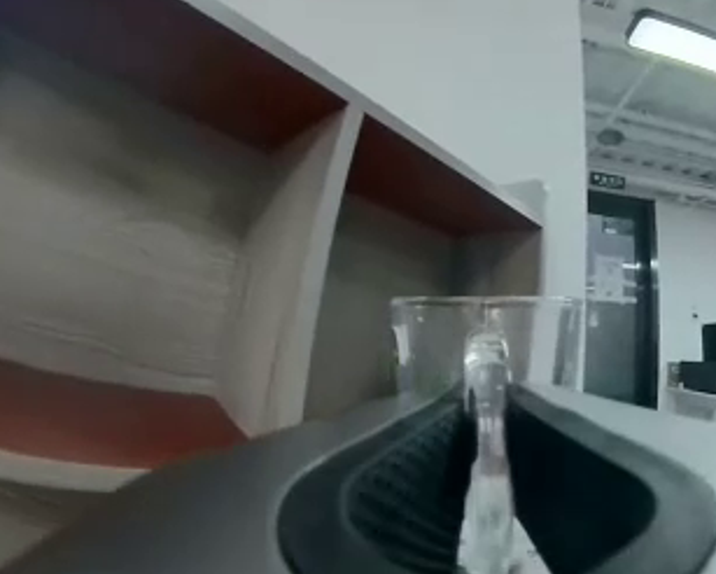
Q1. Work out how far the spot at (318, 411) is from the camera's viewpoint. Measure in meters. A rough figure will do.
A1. 0.4 m.

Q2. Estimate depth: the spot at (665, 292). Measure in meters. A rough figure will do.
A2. 2.5 m.

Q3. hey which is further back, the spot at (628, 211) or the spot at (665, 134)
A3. The spot at (628, 211).

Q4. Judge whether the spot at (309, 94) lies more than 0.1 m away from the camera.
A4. Yes.

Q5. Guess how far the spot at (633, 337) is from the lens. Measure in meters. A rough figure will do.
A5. 2.7 m.

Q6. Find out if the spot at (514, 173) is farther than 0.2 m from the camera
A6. Yes.

